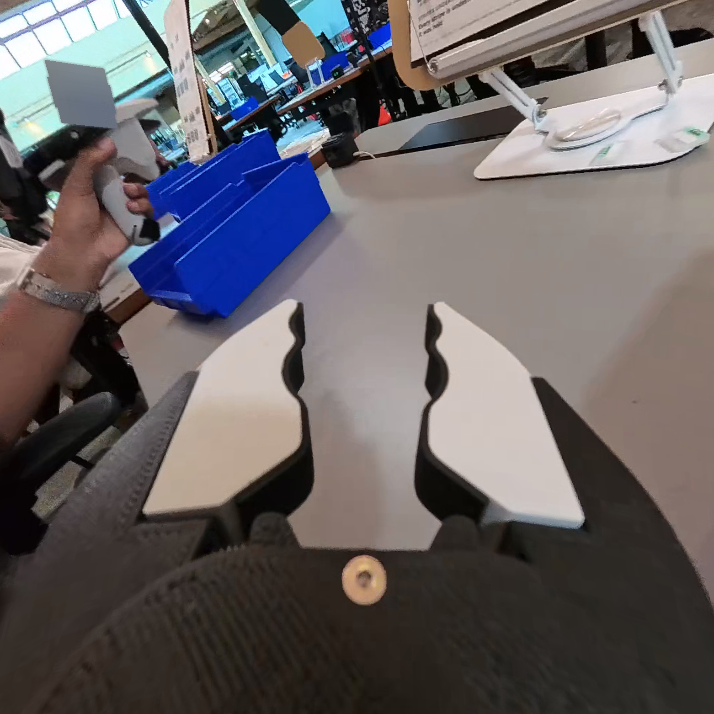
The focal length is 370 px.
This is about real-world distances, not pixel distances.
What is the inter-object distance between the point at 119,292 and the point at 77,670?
3.068 feet

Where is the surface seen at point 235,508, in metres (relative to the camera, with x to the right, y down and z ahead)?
(-0.021, 0.025, 0.067)

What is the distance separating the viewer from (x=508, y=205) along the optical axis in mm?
376

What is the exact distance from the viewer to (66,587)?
5.7cm

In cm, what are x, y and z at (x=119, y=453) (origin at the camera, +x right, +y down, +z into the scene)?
(-4.6, 1.8, 7.5)

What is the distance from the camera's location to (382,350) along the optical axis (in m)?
0.32

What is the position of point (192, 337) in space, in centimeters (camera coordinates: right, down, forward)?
(-23.9, -3.3, 54.1)

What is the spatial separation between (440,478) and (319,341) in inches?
12.31

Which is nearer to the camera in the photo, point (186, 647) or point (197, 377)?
point (186, 647)

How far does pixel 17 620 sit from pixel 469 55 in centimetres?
43.7

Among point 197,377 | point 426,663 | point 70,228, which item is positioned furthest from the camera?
point 70,228

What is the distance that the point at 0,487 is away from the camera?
406mm

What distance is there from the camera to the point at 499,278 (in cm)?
31.1

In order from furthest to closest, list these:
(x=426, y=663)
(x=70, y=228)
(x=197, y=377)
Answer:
(x=70, y=228)
(x=197, y=377)
(x=426, y=663)

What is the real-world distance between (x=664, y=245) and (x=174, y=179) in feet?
5.25

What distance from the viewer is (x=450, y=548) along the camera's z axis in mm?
60

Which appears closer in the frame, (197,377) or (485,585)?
(485,585)

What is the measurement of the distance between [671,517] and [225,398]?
7.53 inches

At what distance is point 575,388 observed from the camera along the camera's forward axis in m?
0.22

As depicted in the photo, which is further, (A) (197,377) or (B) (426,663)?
(A) (197,377)

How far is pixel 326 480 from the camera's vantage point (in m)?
0.26

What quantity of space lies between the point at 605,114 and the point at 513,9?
0.566ft

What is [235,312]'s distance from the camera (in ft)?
1.74
